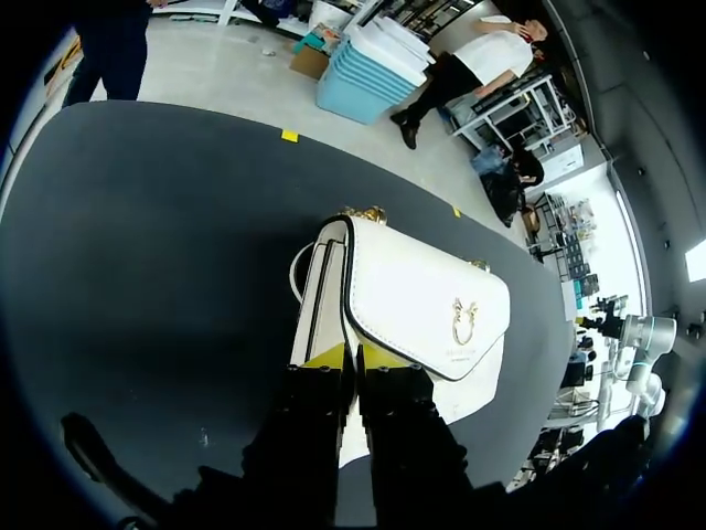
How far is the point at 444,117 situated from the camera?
2.87m

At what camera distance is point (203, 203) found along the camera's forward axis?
14.0 cm

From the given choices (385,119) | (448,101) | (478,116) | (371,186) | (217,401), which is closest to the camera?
(217,401)

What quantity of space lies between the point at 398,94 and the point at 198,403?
5.518 feet

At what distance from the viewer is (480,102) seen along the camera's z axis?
7.317 feet

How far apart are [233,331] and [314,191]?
0.439 ft

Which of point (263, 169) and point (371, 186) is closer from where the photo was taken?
point (263, 169)

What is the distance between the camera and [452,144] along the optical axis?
269.7 centimetres

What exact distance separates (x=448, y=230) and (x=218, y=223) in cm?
28.6

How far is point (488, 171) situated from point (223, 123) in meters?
3.54

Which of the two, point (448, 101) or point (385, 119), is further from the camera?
point (385, 119)

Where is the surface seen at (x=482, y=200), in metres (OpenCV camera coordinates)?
(1.704, -0.820, 2.656)

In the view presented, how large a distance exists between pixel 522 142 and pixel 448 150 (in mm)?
1974

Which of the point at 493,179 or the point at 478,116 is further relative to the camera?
the point at 493,179

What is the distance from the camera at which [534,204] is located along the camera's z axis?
4154mm

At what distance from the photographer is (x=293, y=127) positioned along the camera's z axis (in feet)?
3.91

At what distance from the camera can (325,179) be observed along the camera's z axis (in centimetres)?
21.0

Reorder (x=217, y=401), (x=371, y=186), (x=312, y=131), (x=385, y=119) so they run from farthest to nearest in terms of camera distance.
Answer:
(x=385, y=119), (x=312, y=131), (x=371, y=186), (x=217, y=401)

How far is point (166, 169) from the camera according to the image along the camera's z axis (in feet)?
0.41

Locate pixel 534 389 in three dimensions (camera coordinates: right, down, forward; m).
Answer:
(0.514, 0.357, 0.436)

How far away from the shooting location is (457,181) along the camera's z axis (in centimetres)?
231.3

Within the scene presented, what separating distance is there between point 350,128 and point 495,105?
2.31m

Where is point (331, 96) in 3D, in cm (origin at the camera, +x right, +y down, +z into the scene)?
(-13.9, -108.6, 124.5)
